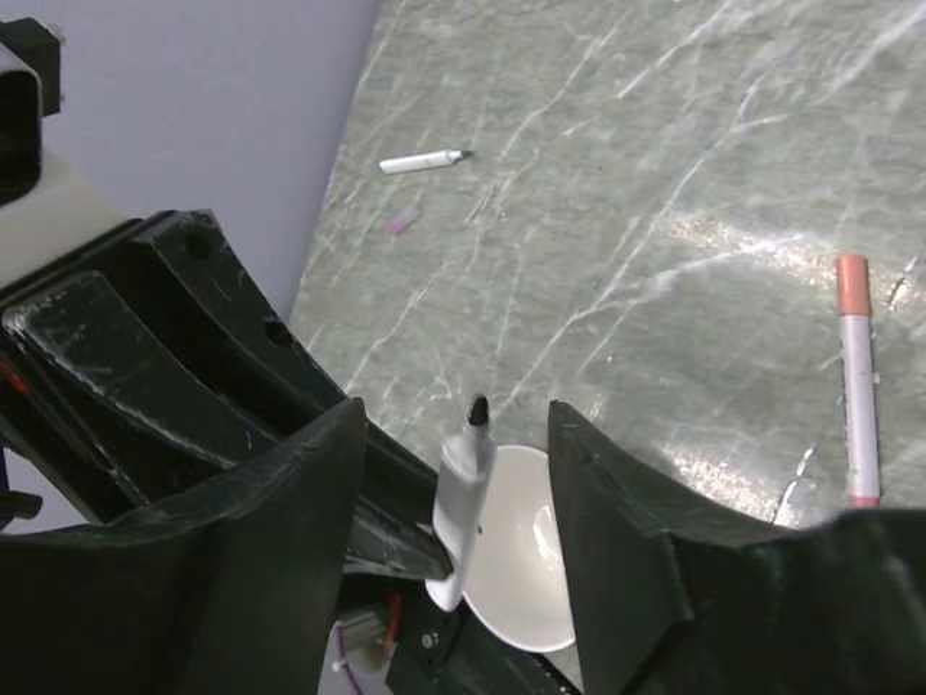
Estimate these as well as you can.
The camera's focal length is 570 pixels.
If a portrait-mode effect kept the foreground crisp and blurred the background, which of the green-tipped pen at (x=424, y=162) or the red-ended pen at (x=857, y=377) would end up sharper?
the red-ended pen
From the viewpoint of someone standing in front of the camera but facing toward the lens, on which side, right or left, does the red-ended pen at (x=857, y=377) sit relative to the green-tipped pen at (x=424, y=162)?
left
